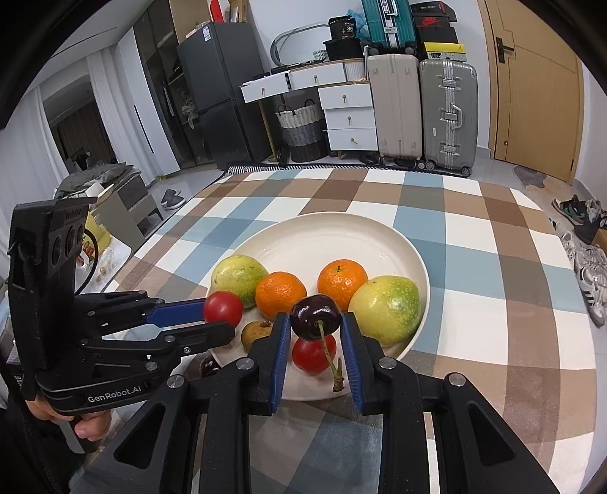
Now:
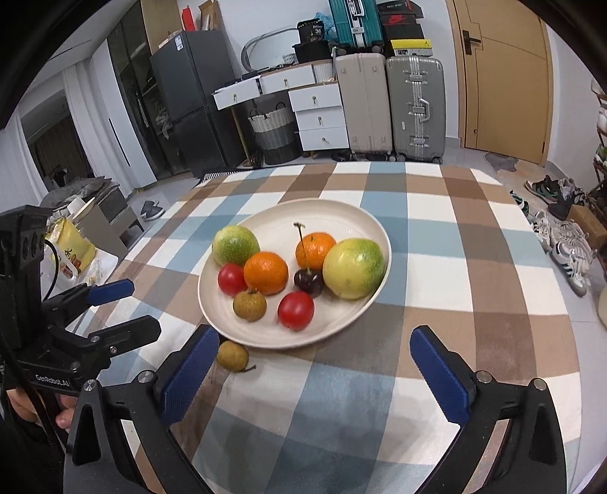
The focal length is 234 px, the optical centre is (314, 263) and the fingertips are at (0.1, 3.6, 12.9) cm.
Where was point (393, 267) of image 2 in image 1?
[429, 307]
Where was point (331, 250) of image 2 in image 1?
[361, 289]
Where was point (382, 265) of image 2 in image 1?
[419, 312]
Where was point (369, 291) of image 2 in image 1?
[401, 341]
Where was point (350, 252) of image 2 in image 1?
[384, 299]
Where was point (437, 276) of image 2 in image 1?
[474, 319]
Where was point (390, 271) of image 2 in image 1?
[427, 313]
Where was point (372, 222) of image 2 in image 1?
[408, 248]
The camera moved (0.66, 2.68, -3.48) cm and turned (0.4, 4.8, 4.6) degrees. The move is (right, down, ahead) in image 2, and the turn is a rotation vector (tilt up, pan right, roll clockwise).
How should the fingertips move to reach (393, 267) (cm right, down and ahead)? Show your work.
Same point in image 1: (429, 307)
Lens distortion: large, but it mostly cancels out here
Without the rotation = (429, 307) rotated by (-0.4, -4.8, -4.6) degrees = (409, 299)
Parallax in y = 299 - 267 = 32 px
Pixels from centre = 299 - 263 = 36 px
Depth = (focal length · move down - pixels from centre · move ahead) / parallax = (234 · 2.68 - 36 · (-3.48)) / 32 = (627.12 - (-125.28)) / 32 = 752.4 / 32 = 23.5 cm
Right of the camera ≈ 8.2 cm
Down from the camera ≈ 0.4 cm
From the fingertips = (right, down, depth) - fingertips = (8.2, 0.4, 23.5) - (0.1, 3.6, 12.9) = (8.1, -3.2, 10.6) cm
Would closing now pinch that exact spot? no
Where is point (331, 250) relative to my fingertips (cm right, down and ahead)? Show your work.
Same point in image 1: (361, 289)
Lens distortion: small
Without the rotation = (361, 289) rotated by (-0.4, -4.8, -4.6) degrees = (343, 287)
Parallax in y = 287 - 250 = 37 px
Pixels from centre = 287 - 263 = 24 px
Depth = (focal length · move down - pixels from centre · move ahead) / parallax = (234 · 2.68 - 24 · (-3.48)) / 37 = (627.12 - (-83.52)) / 37 = 710.64 / 37 = 19.2 cm
Right of the camera = (x - centre x) · depth / focal length = (331 - 314) · 19.2 / 234 = 1.4 cm
Down from the camera = (y - centre y) · depth / focal length = (250 - 263) · 19.2 / 234 = -1.1 cm
From the fingertips = (right, down, depth) - fingertips = (1.4, -1.1, 19.2) - (0.1, 3.6, 12.9) = (1.3, -4.7, 6.3) cm
Would closing now pinch that exact spot? no
